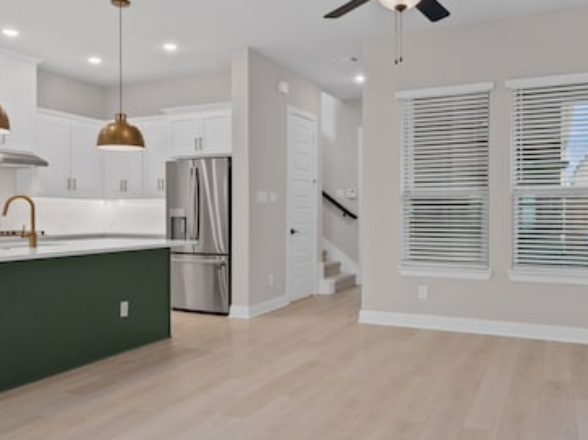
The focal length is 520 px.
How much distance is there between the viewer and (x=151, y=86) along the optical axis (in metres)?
7.30

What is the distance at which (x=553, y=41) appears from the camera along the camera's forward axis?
4565mm

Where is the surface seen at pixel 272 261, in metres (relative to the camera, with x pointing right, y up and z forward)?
(-0.25, -0.50, 6.30)

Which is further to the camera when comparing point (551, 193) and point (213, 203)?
point (213, 203)

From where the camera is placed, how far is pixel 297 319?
5.67 metres

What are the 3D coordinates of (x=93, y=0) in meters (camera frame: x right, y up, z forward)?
(-1.72, 1.89, 4.46)

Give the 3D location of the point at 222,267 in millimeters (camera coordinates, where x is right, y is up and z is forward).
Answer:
(-802, -538, 5942)

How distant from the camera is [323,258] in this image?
26.4ft

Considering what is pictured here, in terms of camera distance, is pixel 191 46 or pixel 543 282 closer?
pixel 543 282

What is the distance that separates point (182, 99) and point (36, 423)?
491 cm

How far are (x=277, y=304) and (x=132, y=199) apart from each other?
259cm

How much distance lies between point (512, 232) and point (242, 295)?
2.94 m

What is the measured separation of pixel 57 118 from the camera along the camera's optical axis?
646 centimetres

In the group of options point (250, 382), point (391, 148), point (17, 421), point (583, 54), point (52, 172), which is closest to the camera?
point (17, 421)

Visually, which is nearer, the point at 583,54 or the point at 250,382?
the point at 250,382

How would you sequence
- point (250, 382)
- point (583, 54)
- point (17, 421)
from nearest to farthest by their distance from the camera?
point (17, 421) → point (250, 382) → point (583, 54)

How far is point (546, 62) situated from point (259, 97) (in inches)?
120

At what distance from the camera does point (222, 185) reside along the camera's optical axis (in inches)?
236

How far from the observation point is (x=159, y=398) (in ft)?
11.0

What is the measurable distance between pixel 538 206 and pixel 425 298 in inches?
55.5

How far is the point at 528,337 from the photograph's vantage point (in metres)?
4.70

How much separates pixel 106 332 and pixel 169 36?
9.96ft

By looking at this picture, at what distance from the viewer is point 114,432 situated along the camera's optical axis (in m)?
2.85
